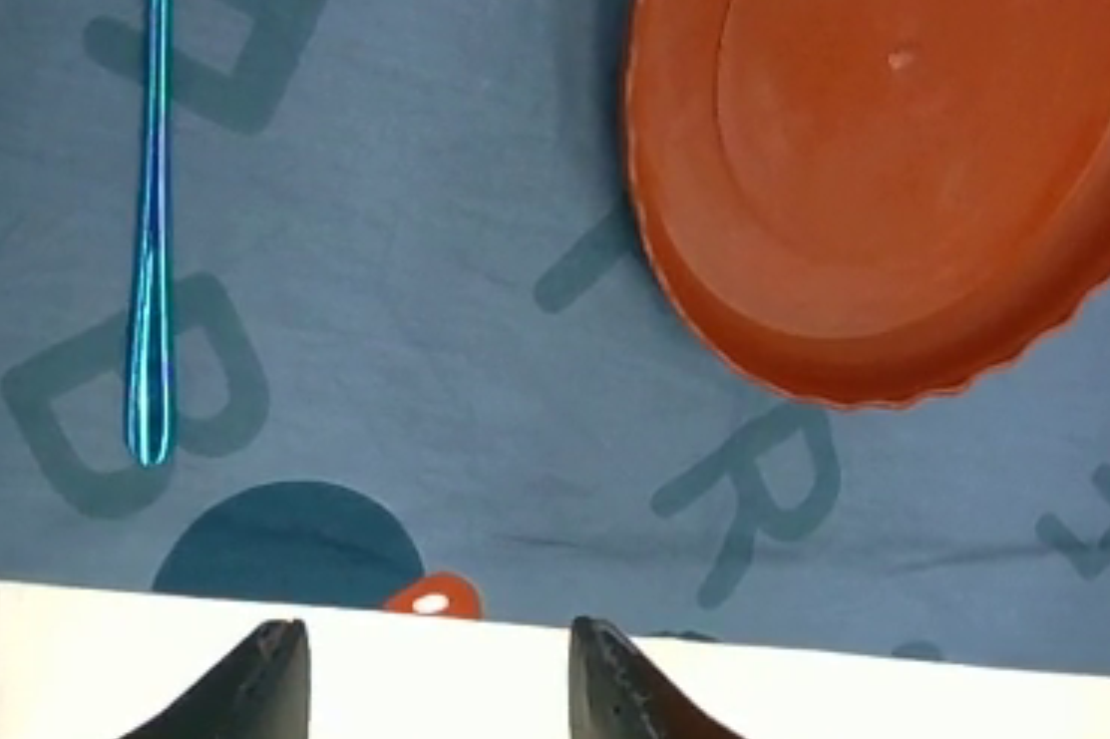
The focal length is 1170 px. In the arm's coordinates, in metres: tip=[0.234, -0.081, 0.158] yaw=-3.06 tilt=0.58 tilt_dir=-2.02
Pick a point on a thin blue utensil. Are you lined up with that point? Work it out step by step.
Thin blue utensil: at (151, 417)
Going straight down, the gripper lands at: (249, 362)
Offset right in the image ≈ -0.024 m
Offset up in the image ≈ -0.012 m
Image right, in the arm's axes = (cos(yaw), sin(yaw)) = (cos(-3.06), sin(-3.06)) = (-0.997, -0.082)
Image up, in the arm's axes = (-sin(yaw), cos(yaw)) = (0.082, -0.997)
Move = offset right * image right + offset up * image up = -0.024 * (-0.997, -0.082) + (-0.012) * (0.082, -0.997) = (0.023, 0.014) m
New position = tip + move = (0.234, -0.081) + (0.023, 0.014) = (0.257, -0.067) m
Distance to move = sqrt(0.023^2 + 0.014^2) = 0.027 m
Lined up (within 0.02 m)? 0.027 >= 0.02, so no
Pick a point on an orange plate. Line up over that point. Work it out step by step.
Orange plate: at (940, 7)
Going straight down, the gripper lands at: (249, 362)
Offset right in the image ≈ 0.175 m
Offset up in the image ≈ 0.078 m
Image right, in the arm's axes = (cos(yaw), sin(yaw)) = (cos(-3.06), sin(-3.06)) = (-0.997, -0.082)
Image up, in the arm's axes = (-sin(yaw), cos(yaw)) = (0.082, -0.997)
Move = offset right * image right + offset up * image up = 0.175 * (-0.997, -0.082) + 0.078 * (0.082, -0.997) = (-0.168, -0.092) m
New position = tip + move = (0.234, -0.081) + (-0.168, -0.092) = (0.066, -0.173) m
Distance to move = sqrt((-0.168)^2 + (-0.092)^2) = 0.192 m
Lined up already (within 0.02 m)? 0.192 >= 0.02, so no
